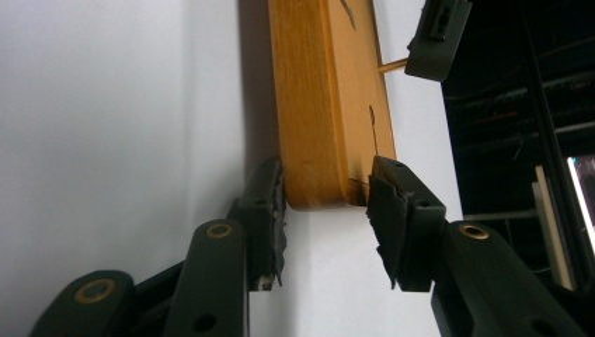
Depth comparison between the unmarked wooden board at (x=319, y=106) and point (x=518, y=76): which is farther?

Point (x=518, y=76).

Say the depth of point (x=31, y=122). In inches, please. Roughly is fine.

About 3in.

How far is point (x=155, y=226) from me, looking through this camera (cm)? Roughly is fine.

About 9cm.

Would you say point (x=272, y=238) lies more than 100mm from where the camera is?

Nope.

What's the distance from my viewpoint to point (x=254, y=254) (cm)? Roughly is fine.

About 7cm.

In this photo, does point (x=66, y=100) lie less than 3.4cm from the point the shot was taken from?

Nope.

